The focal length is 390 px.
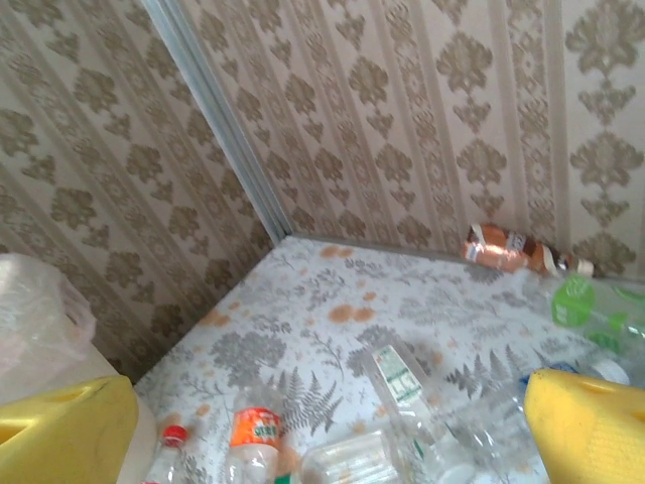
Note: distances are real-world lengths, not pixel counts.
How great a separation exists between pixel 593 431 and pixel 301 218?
834 mm

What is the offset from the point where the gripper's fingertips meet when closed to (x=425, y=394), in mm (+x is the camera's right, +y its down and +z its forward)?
(103, 124, 315)

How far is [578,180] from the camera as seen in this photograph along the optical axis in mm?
469

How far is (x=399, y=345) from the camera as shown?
46.5cm

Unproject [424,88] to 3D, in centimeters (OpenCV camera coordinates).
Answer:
(13.0, -20.1, 51.5)

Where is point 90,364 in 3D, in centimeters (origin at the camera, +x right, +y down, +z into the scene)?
(-28.4, 14.8, 47.1)

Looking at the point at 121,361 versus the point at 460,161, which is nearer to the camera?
the point at 460,161

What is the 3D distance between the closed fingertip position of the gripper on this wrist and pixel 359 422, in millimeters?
422

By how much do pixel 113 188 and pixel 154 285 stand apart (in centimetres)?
19.7

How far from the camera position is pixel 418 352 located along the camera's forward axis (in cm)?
52.0

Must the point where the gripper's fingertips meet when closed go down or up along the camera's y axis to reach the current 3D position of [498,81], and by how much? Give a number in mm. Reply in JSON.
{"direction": "up", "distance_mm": 222}

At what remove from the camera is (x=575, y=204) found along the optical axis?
0.488 metres

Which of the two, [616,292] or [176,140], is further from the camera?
[176,140]

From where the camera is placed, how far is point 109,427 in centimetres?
8.3

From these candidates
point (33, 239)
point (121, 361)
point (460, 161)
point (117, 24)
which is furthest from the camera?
point (121, 361)

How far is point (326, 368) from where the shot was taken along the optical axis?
1.826ft

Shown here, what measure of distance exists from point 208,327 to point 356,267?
0.982 ft

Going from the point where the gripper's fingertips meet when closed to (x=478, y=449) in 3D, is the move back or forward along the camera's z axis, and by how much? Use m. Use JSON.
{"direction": "forward", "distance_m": 0.306}

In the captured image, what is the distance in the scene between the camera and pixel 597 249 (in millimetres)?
509

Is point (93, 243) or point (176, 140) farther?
point (176, 140)

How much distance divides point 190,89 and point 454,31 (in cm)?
51.3

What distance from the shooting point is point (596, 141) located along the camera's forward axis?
16.94 inches

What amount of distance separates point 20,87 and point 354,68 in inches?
19.25

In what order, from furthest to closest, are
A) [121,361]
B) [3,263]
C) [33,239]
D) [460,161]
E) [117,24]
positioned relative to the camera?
[121,361]
[117,24]
[33,239]
[460,161]
[3,263]

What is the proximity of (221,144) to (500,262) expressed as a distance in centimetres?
58.2

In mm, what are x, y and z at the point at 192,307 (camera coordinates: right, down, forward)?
(-276, 136, 818)

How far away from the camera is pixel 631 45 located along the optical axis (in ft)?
1.192
